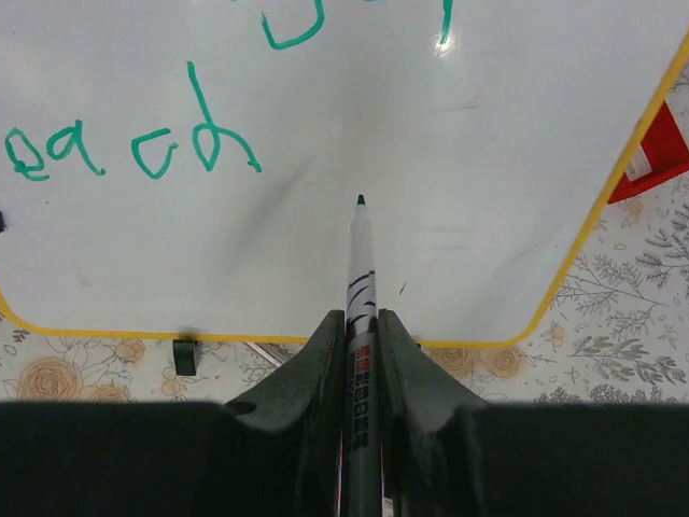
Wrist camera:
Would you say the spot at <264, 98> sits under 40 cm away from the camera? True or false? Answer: True
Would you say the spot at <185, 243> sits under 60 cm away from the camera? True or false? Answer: True
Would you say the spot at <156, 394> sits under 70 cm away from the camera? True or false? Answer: True
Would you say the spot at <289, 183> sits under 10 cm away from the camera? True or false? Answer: False
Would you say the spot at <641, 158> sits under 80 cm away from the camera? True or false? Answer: True
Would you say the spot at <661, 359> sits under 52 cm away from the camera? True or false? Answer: True
